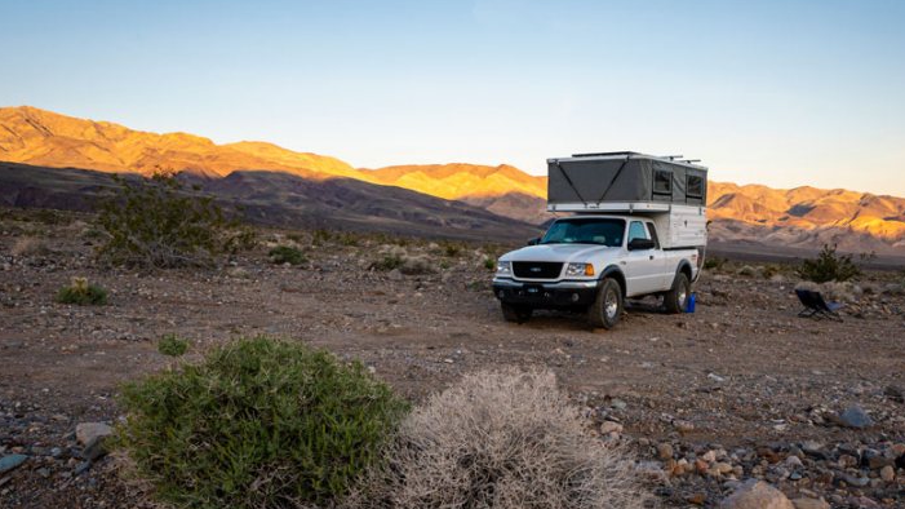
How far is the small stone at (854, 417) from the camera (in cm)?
572.5
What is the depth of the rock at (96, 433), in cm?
441.0
